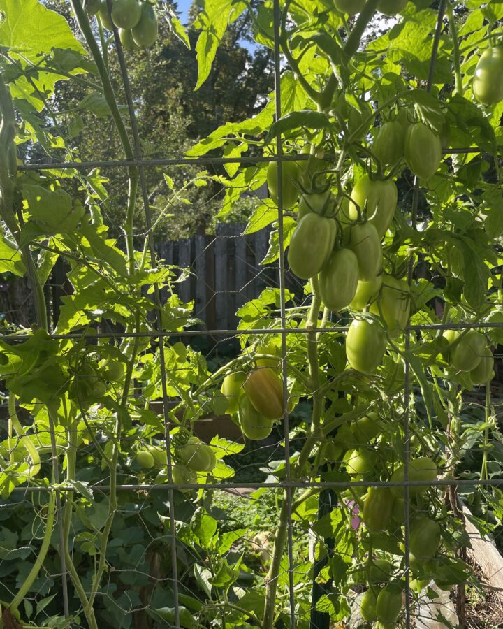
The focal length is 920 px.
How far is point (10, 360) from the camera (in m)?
1.23
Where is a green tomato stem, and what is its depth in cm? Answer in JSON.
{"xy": [40, 555], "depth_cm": 129.7}
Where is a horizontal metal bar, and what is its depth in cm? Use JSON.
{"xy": [192, 160], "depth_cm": 116.5}
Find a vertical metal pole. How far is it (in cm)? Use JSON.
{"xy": [159, 320], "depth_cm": 124.8}
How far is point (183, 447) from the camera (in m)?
1.33
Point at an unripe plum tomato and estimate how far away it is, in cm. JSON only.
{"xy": [311, 244], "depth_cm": 105.3}
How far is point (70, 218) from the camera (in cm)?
114.1
